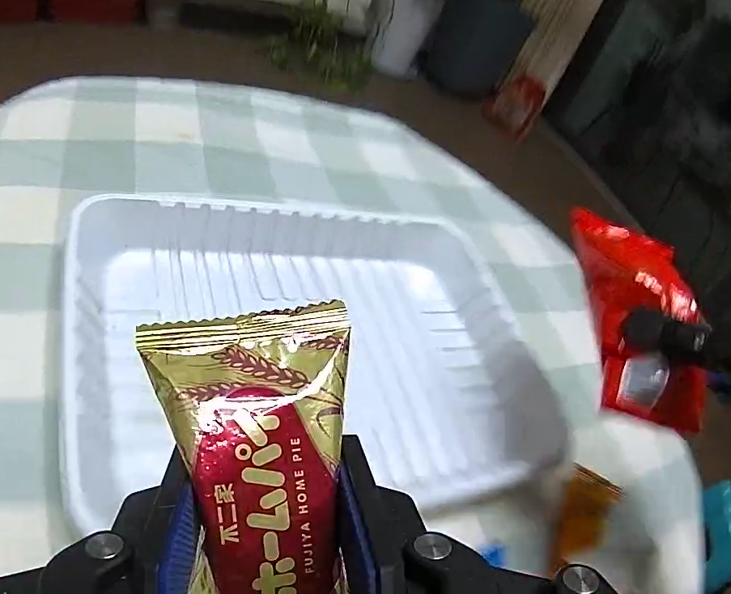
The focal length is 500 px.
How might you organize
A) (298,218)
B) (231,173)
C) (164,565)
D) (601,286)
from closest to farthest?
(164,565)
(601,286)
(298,218)
(231,173)

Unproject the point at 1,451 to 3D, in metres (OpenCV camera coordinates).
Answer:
(-0.162, 0.070, 0.174)

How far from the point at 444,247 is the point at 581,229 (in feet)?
0.473

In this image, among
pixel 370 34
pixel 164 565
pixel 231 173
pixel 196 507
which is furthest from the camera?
pixel 370 34

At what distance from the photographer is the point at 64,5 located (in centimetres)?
140.5

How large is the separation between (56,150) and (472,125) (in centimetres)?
199.5

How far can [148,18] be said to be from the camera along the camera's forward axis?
1631 millimetres

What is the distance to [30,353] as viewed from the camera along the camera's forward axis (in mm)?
211

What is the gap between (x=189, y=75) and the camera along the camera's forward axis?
1450mm

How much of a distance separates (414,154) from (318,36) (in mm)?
1564

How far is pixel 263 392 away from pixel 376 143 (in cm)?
43.4

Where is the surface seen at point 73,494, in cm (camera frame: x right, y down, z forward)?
(-10.5, 7.3, 15.1)

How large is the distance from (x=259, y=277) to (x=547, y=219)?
1.664 meters

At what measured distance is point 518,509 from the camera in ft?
0.917

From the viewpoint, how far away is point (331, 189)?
1.354 ft

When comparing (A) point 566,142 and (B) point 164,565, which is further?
(A) point 566,142

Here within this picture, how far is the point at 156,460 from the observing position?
203 mm

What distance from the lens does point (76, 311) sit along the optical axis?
0.671 feet

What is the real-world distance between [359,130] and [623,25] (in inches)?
104.18

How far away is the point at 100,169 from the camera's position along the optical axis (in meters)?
0.314

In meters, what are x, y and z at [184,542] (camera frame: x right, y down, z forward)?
(-0.033, 0.047, 0.082)

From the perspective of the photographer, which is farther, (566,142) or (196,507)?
(566,142)

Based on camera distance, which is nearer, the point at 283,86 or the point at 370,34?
the point at 283,86
